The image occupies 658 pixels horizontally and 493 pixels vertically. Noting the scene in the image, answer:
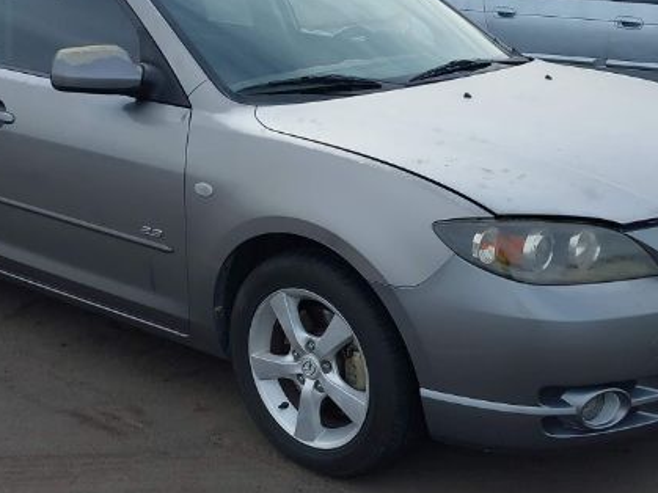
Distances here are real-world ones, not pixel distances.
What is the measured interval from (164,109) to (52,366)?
4.34 ft

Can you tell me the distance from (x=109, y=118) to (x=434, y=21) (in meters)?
1.43

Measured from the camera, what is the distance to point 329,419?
363 centimetres

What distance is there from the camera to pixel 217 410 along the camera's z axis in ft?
13.5

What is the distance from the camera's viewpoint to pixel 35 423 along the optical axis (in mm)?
4072

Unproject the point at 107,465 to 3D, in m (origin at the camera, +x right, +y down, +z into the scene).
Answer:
(-0.73, 0.72, 3.75)

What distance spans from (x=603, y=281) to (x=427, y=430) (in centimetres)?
70

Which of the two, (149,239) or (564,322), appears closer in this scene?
(564,322)

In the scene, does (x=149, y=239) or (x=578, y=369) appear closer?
(x=578, y=369)

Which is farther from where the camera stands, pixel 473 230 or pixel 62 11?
pixel 62 11

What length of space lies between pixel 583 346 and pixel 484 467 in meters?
0.77

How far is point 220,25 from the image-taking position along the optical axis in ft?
13.0

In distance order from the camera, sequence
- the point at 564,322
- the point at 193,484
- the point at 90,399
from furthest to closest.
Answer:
the point at 90,399 → the point at 193,484 → the point at 564,322

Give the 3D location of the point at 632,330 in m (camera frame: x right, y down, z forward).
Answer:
(0.82, 0.23, 3.05)

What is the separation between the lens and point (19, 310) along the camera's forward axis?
519cm

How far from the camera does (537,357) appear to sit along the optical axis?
303 cm

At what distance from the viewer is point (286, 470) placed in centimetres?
366

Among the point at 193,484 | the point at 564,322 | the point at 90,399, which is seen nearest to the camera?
the point at 564,322

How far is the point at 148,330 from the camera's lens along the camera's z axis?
13.4ft

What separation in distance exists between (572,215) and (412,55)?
1328 mm

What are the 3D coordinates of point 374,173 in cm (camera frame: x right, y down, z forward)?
(13, -21, 325)

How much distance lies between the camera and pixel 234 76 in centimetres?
379

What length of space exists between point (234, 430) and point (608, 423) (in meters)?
1.36
